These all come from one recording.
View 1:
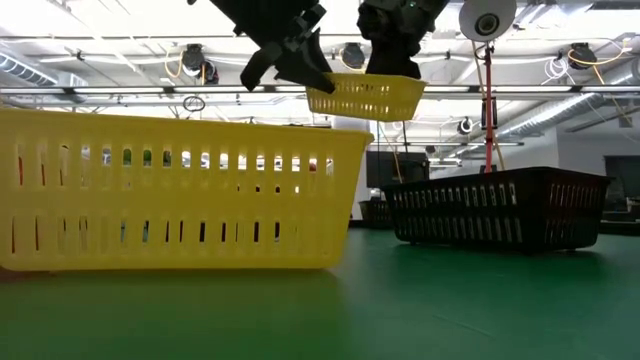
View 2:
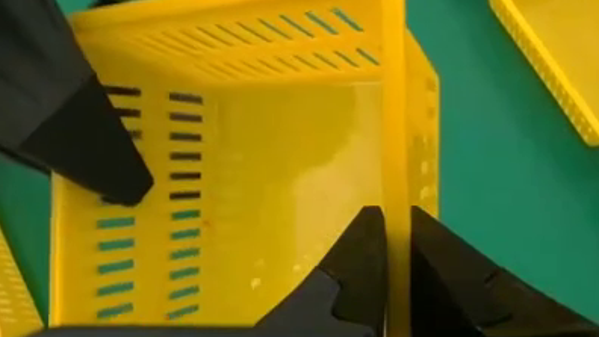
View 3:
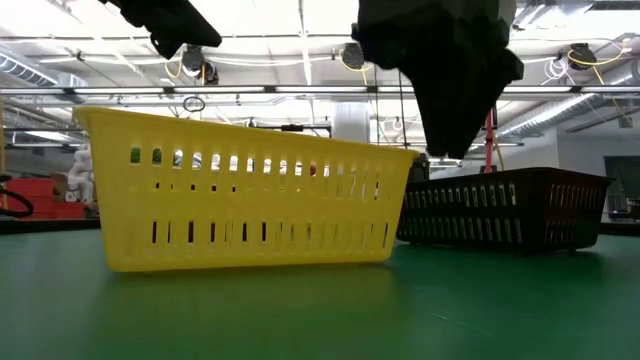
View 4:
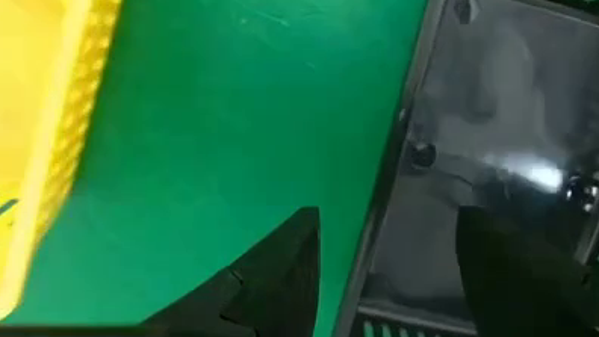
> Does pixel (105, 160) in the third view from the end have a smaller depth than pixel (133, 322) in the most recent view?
Yes.
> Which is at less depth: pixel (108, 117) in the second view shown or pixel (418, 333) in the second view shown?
pixel (418, 333) in the second view shown
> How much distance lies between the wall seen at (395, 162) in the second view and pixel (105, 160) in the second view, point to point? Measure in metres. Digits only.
0.094
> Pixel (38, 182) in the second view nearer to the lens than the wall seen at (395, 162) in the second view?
No.
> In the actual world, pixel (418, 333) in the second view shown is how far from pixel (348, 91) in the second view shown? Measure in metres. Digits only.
0.094
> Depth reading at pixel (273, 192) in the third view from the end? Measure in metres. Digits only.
0.174
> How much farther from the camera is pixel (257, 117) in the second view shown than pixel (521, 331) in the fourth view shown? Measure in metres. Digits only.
0.102
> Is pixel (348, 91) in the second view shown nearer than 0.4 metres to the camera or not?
Yes.
